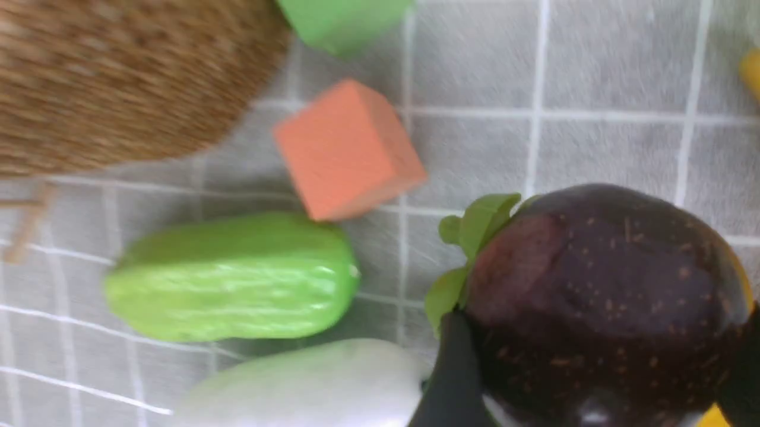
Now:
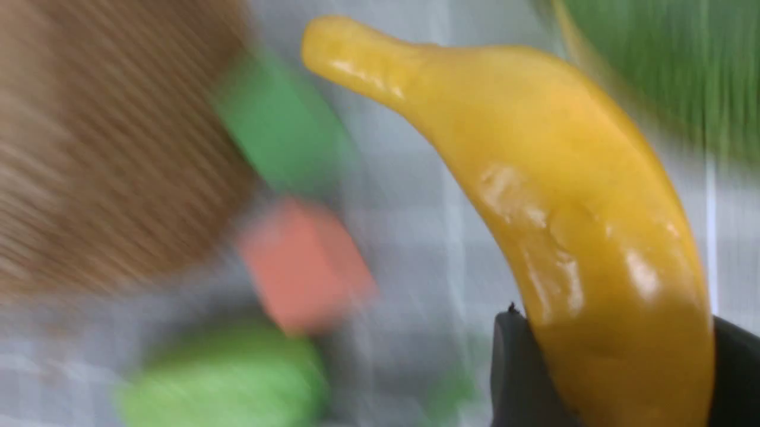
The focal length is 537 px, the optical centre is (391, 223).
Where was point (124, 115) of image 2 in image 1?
out of view
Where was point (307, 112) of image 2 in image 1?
out of view
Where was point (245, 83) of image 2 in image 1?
out of view
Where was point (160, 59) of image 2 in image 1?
out of view
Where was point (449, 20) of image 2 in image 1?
out of view
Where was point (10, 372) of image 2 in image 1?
out of view
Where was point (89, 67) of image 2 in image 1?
out of view
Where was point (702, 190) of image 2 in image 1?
out of view
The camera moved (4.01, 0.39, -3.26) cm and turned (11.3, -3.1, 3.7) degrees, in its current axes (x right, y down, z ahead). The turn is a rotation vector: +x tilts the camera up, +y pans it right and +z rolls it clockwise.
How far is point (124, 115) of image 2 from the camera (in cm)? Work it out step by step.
In image 1: out of view, so can't triangulate
Depth by eye ≈ 20.3 cm
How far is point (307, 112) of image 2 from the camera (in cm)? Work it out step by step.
In image 1: out of view, so can't triangulate
Depth by eye ≈ 22.9 cm
